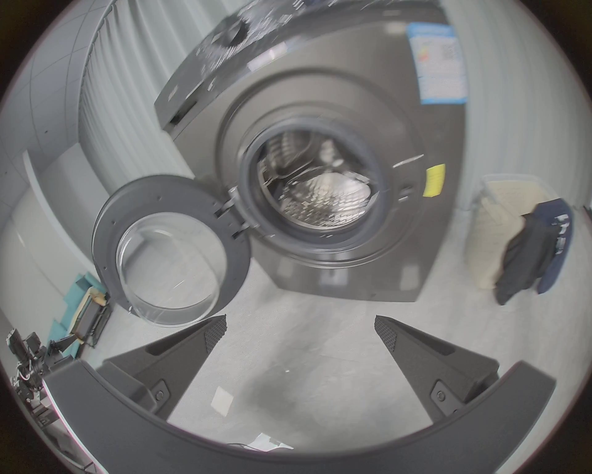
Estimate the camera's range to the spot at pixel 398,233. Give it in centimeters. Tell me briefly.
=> Close to 30 cm.
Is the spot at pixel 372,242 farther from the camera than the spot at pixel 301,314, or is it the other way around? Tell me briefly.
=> That would be the spot at pixel 301,314.
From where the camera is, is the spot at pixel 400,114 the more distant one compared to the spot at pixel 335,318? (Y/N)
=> N.
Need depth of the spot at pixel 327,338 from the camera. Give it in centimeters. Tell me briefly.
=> It's 53 cm away.
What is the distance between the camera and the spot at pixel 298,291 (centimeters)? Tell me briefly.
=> Maybe 68 cm.
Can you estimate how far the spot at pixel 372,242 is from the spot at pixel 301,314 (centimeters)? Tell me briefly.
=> Around 45 cm.
